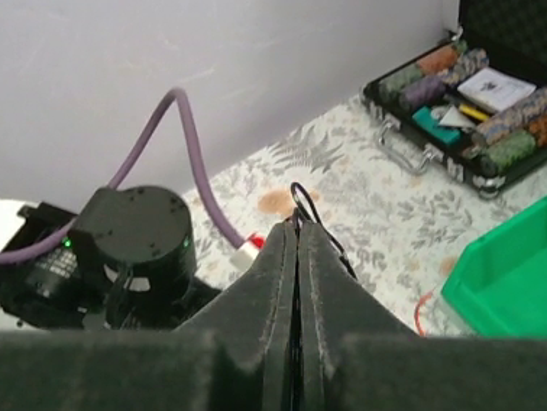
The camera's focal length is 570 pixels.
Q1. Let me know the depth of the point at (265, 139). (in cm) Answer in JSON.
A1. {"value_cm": 97.7}

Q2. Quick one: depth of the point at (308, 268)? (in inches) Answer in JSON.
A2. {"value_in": 4.2}

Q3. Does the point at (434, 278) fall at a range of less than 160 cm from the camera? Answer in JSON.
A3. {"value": true}

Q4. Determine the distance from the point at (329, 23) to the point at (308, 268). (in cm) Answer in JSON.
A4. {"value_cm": 86.6}

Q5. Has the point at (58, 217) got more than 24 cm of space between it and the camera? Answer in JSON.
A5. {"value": true}

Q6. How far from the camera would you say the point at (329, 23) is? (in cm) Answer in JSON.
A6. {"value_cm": 91.2}

